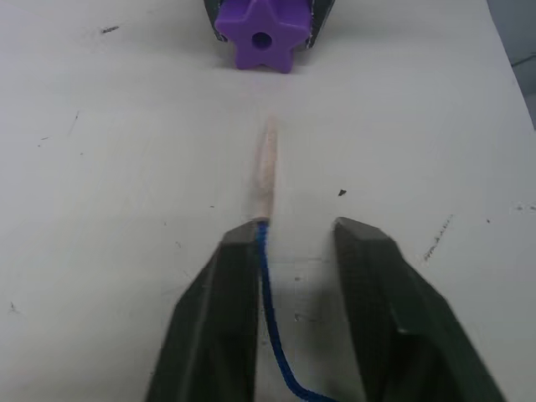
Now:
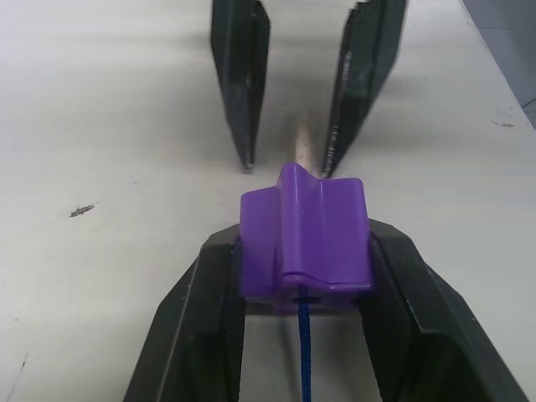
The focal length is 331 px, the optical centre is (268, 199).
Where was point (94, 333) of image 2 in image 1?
[123, 108]
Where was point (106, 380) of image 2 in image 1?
[134, 131]
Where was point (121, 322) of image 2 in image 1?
[143, 101]
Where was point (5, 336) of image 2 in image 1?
[61, 109]
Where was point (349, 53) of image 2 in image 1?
out of view
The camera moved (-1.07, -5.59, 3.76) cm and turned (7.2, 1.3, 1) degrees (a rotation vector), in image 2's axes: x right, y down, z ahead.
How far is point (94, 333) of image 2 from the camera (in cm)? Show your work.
In image 1: (123, 108)
Lens distortion: small
With the camera's turn undone = (123, 108) rotated by (-7.2, -1.3, -1) degrees = (117, 153)
Disparity in y = 153 - 333 = -180 px
Pixels from centre = 153 - 199 = -46 px
Depth = (focal length · move down - pixels from centre · move ahead) / disparity = (331 · (-5.59) - (-46) · 3.76) / (-180) = (-1850.29 - (-172.96)) / (-180) = -1677.33 / (-180) = 9.3 cm
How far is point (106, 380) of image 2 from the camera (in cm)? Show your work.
In image 1: (134, 131)
Lens distortion: small
With the camera's turn undone = (134, 131) rotated by (-7.2, -1.3, -1) degrees = (127, 175)
Disparity in y = 175 - 380 = -205 px
Pixels from centre = 175 - 199 = -24 px
Depth = (focal length · move down - pixels from centre · move ahead) / disparity = (331 · (-5.59) - (-24) · 3.76) / (-205) = (-1850.29 - (-90.24)) / (-205) = -1760.05 / (-205) = 8.6 cm
